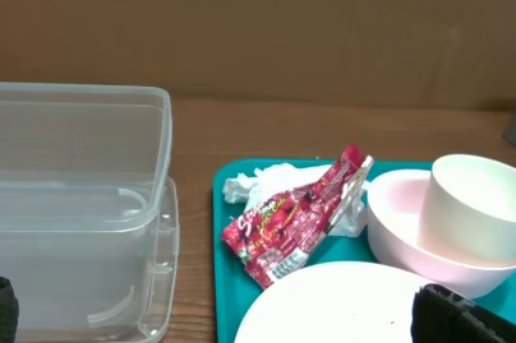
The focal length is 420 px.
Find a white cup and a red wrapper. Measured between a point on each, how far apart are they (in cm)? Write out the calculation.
White cup: pixel (484, 228), depth ≈ 26.0 cm
Red wrapper: pixel (273, 236), depth ≈ 31.6 cm
Gap in the image plane ≈ 12.7 cm
Depth gap = 31.6 - 26.0 = 5.6 cm
Straight-line distance = √(gap in the image plane² + depth gap²) = √(12.7² + 5.6²) = 13.9 cm
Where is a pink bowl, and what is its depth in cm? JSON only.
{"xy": [396, 193], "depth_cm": 36.1}
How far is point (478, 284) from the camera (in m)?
0.28
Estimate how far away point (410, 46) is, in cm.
58.2
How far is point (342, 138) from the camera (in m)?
0.53
